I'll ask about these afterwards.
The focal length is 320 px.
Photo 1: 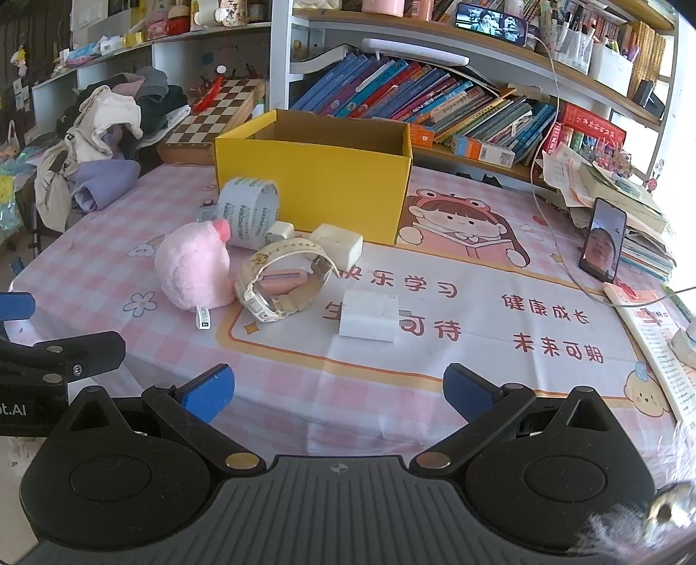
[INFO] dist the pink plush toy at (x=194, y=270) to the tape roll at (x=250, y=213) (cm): 9.4
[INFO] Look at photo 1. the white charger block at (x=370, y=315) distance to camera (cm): 27.2
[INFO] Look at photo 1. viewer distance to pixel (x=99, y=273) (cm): 32.2
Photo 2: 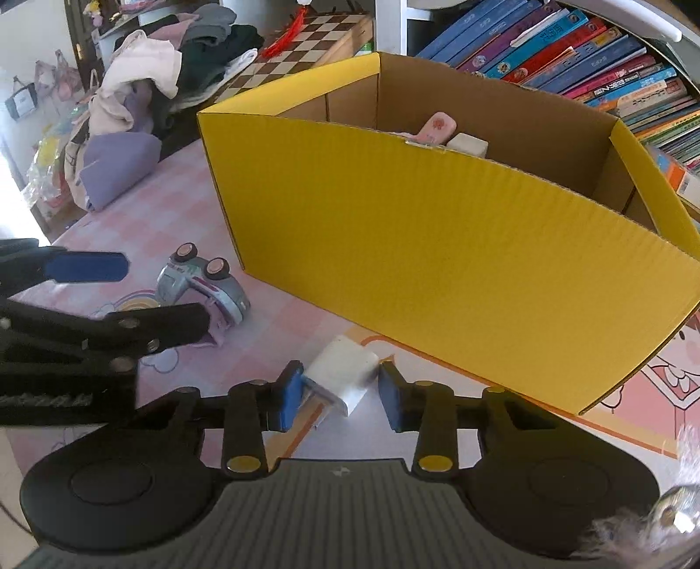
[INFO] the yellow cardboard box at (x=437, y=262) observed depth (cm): 12.3
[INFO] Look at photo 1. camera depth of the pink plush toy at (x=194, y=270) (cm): 25.4
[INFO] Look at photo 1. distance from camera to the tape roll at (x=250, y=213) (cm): 31.8
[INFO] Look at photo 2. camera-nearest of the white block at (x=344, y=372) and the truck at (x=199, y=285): white block
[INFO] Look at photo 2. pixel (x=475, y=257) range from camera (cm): 11.1
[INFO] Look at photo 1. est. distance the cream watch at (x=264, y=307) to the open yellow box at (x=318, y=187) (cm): 17.1
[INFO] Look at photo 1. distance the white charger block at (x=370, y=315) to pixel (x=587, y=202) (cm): 49.5
